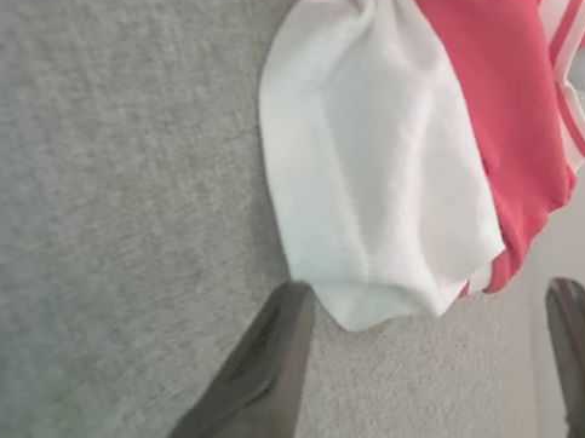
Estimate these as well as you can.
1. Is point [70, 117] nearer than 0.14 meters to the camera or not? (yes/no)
Yes.
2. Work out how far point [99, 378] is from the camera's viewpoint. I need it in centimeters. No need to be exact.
11 centimeters.
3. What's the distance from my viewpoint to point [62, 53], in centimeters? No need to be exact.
10 centimeters.
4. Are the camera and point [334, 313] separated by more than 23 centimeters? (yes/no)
No.
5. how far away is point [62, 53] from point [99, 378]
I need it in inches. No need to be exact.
2 inches.
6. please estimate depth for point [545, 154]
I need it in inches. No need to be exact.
7 inches.
